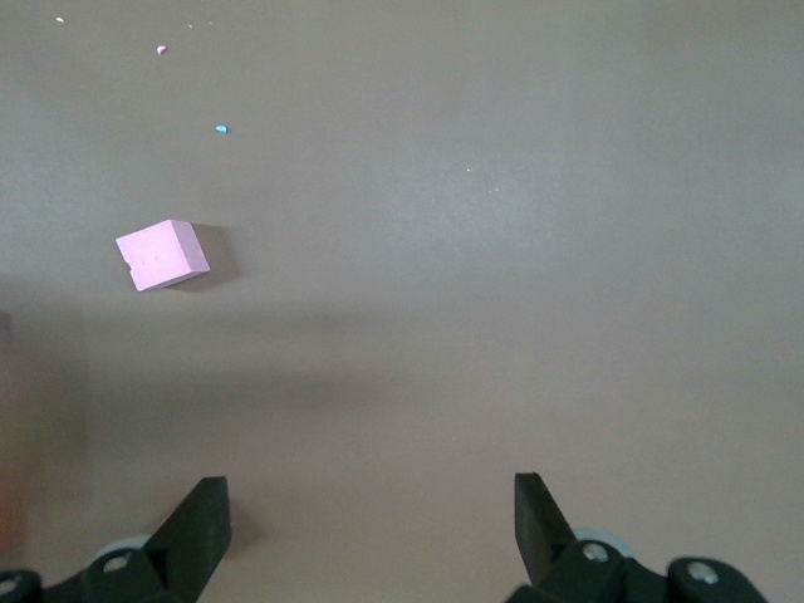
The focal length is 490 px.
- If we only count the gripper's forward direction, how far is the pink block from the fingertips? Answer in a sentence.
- Along where the gripper points, the separation between its tips and the pink block is 14.2 inches.
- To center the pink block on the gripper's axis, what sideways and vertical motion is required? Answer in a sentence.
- Before approaching the pink block, the arm must first move 9.5 inches to the left and 2.8 inches up.
